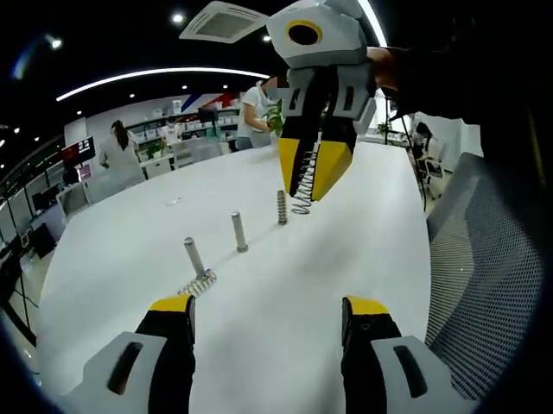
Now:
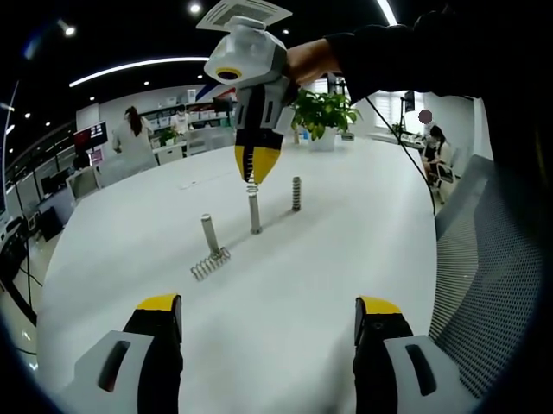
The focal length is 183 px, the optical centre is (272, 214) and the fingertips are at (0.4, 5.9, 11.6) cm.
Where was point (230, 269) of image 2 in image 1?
[218, 289]
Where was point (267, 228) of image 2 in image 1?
[253, 245]
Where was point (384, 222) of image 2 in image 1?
[373, 229]
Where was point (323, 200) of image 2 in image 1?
[310, 211]
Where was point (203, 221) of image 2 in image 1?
[186, 245]
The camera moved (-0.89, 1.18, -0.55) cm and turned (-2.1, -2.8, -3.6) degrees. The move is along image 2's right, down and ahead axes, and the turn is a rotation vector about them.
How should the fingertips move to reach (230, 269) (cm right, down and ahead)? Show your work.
Same point in image 1: (218, 289)
Lens distortion: small
With the camera's turn undone = (218, 289) rotated by (2.1, 2.8, 3.6) degrees = (224, 277)
Disparity in y = 277 - 269 = 8 px, too small to triangulate
Estimated depth ~ 19.9 cm
Right of the camera ~ -4.9 cm
Down from the camera ~ 6.3 cm
Offset = (right, down, depth) - fingertips = (-4.9, 6.3, 19.9) - (0.4, 5.9, 11.6) = (-5.3, 0.4, 8.3) cm
Between the fingers? no
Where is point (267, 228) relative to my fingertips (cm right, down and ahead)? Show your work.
Same point in image 1: (253, 245)
Lens distortion: small
With the camera's turn undone = (253, 245) rotated by (2.1, 2.8, 3.6) degrees = (260, 237)
Disparity in y = 237 - 228 = 9 px, too small to triangulate
Estimated depth ~ 26.9 cm
Right of the camera = (x - centre x) * depth / focal length = (267 - 272) * 26.9 / 183 = -0.7 cm
Down from the camera = (y - centre y) * depth / focal length = (228 - 214) * 26.9 / 183 = 2.1 cm
Offset = (right, down, depth) - fingertips = (-0.7, 2.1, 26.9) - (0.4, 5.9, 11.6) = (-1.1, -3.8, 15.3) cm
Between the fingers? no
